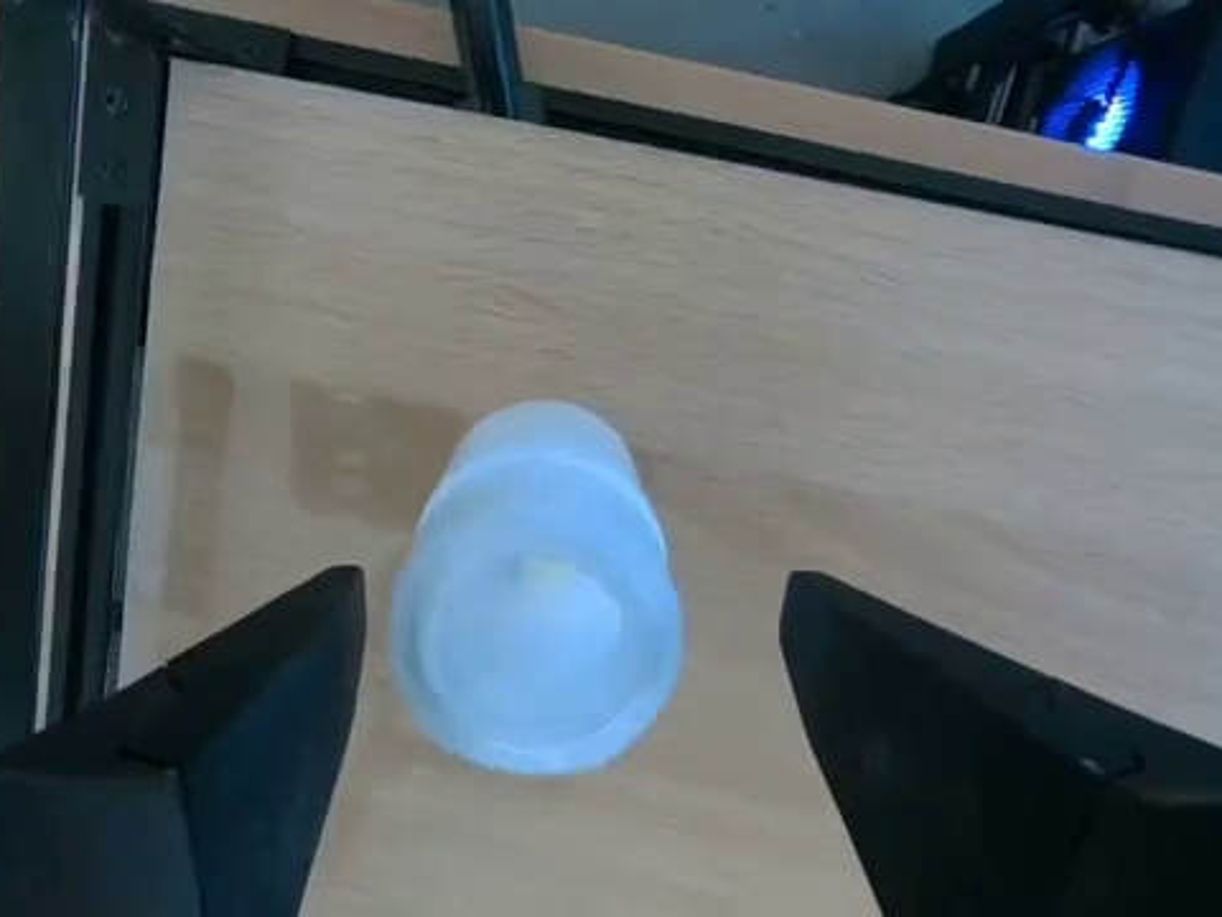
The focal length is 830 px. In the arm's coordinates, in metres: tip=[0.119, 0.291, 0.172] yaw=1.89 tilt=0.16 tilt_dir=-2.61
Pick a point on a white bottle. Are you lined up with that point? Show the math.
White bottle: pixel (535, 602)
Going straight down, the gripper lands at: (577, 610)
Offset right in the picture ≈ -0.006 m
Offset up in the picture ≈ 0.009 m
Picture right, in the arm's axes = (cos(yaw), sin(yaw)) = (cos(1.89), sin(1.89)) = (-0.314, 0.949)
Picture up, in the arm's axes = (-sin(yaw), cos(yaw)) = (-0.949, -0.314)
Move = offset right × picture right + offset up × picture up = -0.006 × (-0.314, 0.949) + 0.009 × (-0.949, -0.314) = (-0.007, -0.009) m
New position = tip + move = (0.119, 0.291) + (-0.007, -0.009) = (0.112, 0.282) m
Length of the move = √((-0.007)² + (-0.009)²) = 0.011 m
Lined up (within 0.02 m)? 0.011 < 0.02, so yes
